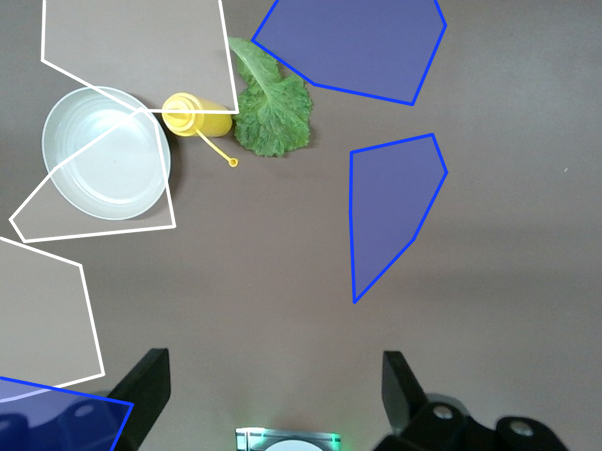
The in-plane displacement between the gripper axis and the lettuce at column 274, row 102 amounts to one inch left and eight inches up.
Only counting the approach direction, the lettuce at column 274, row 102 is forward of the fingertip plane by fifteen inches.
